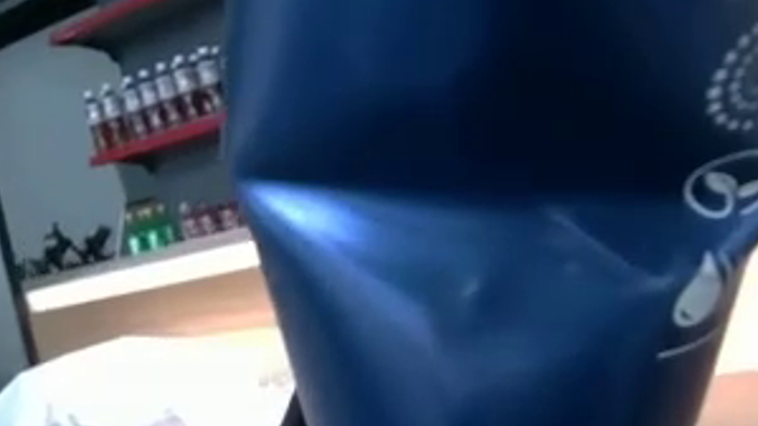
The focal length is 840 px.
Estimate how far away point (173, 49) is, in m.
2.338
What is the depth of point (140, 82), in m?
2.240
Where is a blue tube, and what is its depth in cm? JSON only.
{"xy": [508, 57], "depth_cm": 4.7}
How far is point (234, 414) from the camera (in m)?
0.540
